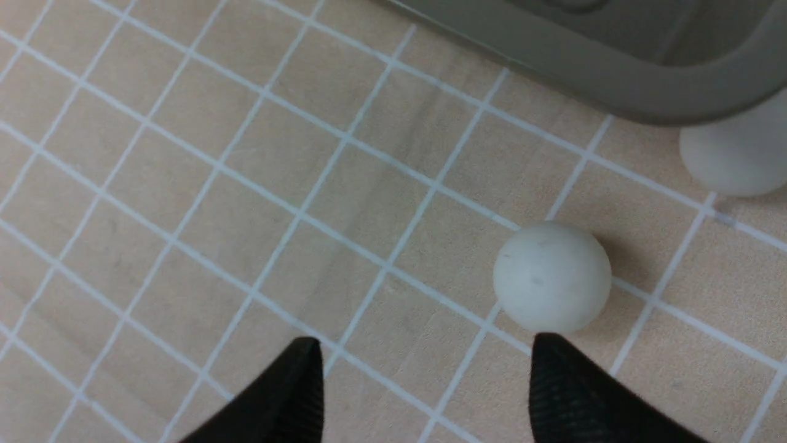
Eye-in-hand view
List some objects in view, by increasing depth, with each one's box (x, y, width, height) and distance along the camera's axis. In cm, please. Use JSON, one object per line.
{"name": "white ball", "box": [493, 222, 119, 112], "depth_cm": 18.1}
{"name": "white ball", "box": [679, 91, 108, 106], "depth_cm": 18.3}

